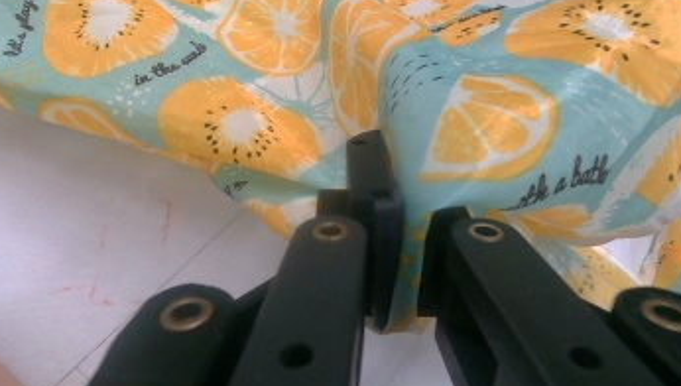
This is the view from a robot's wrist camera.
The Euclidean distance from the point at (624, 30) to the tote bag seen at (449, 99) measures forty-nine millimetres.
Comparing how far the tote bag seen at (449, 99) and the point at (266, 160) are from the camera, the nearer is the tote bag seen at (449, 99).
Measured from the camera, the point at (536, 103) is ninety-four millimetres away.
